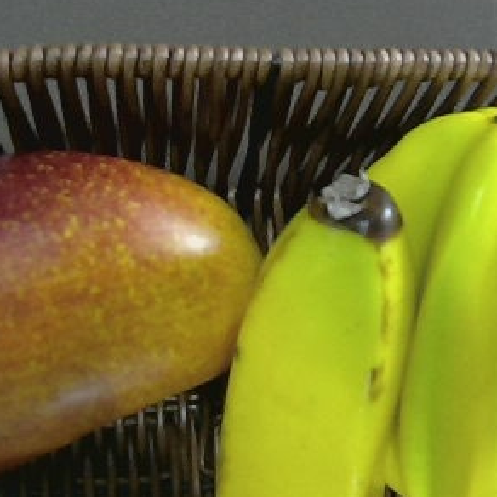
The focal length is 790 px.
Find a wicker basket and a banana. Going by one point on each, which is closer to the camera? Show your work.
Wicker basket: at (261, 125), depth ≈ 18.8 cm
Banana: at (325, 332), depth ≈ 14.5 cm
Comparison: 14.5 < 18.8
Closer: banana
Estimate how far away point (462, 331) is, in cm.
14.9
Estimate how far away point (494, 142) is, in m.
0.159
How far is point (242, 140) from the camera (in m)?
0.194
